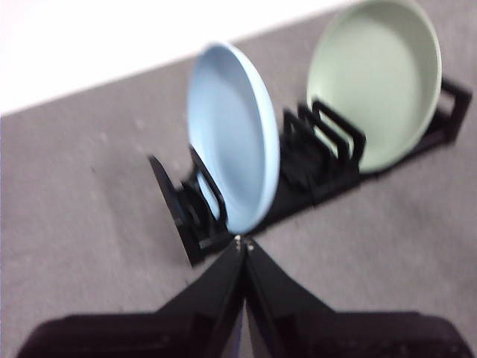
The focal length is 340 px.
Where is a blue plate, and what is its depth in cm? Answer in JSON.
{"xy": [232, 136], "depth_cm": 40.0}
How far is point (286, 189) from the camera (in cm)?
44.5
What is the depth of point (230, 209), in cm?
39.8
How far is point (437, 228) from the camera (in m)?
0.385
